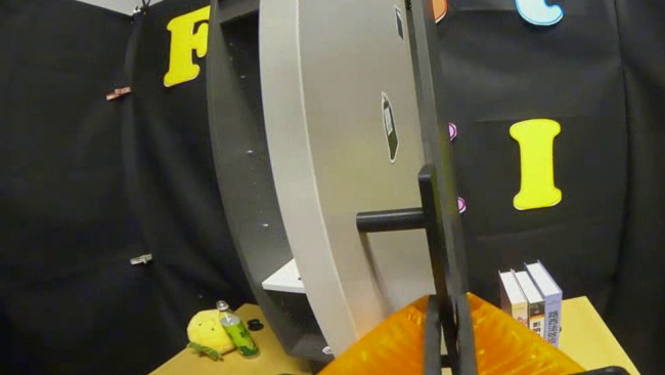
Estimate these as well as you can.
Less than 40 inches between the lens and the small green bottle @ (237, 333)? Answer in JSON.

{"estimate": true}

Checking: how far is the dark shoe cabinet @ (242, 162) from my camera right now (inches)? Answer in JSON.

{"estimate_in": 23.6}

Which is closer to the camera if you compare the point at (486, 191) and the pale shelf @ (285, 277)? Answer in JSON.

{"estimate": "pale shelf @ (285, 277)"}

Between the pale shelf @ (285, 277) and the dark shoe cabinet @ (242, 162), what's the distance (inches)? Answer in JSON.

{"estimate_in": 9.8}

